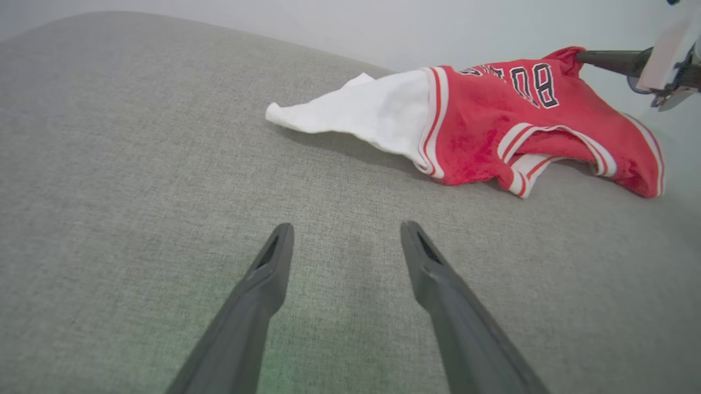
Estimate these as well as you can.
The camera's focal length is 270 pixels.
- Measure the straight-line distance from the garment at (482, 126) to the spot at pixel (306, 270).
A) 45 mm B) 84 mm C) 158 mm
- C
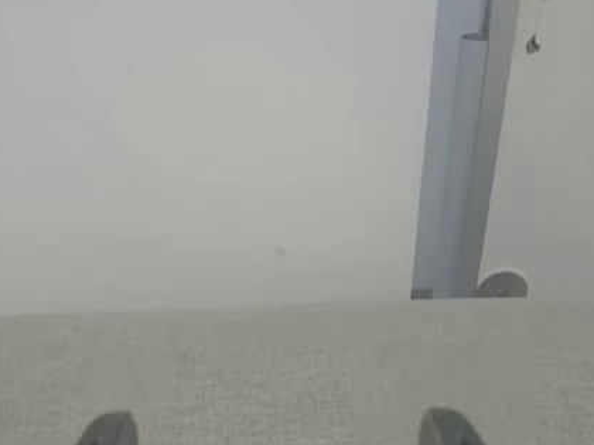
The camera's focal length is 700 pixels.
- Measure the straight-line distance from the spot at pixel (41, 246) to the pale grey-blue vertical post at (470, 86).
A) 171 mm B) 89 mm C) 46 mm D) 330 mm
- D
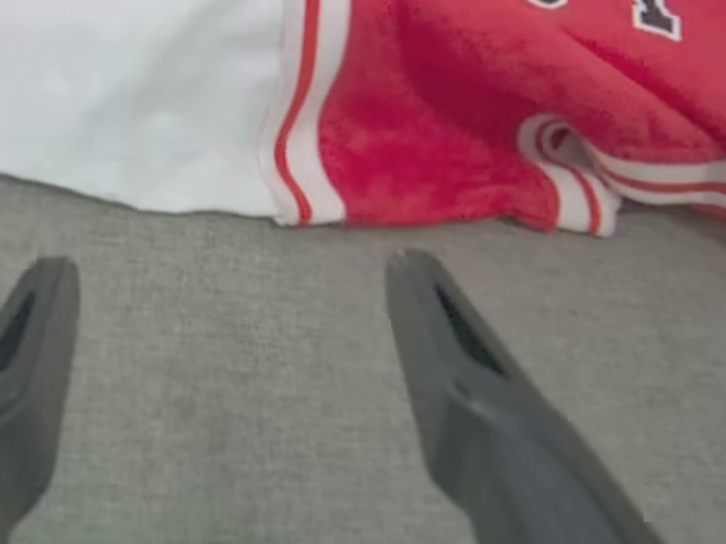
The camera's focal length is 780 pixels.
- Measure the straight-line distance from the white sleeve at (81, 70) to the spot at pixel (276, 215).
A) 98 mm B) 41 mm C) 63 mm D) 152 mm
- C
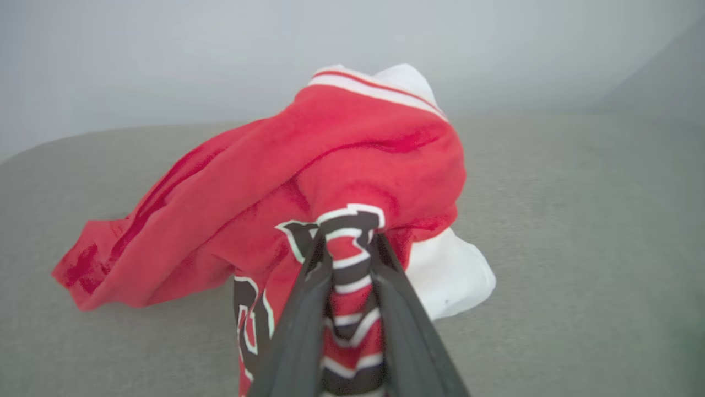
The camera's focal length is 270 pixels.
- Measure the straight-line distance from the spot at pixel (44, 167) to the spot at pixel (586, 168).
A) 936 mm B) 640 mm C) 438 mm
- B
